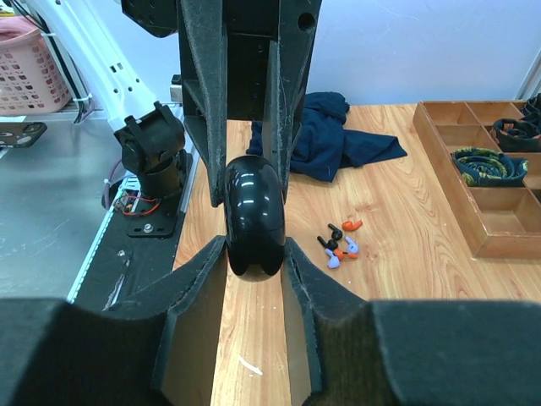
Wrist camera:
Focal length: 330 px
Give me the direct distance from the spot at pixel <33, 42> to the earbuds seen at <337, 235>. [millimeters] About 716 mm.
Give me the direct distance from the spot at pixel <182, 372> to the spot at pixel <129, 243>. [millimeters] About 449 mm.
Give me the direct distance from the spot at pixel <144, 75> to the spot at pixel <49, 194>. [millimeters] About 333 mm.
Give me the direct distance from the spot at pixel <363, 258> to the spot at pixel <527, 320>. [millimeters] About 435 mm.
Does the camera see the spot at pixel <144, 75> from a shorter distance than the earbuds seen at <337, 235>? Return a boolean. False
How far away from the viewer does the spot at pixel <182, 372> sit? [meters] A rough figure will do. About 0.07 m.
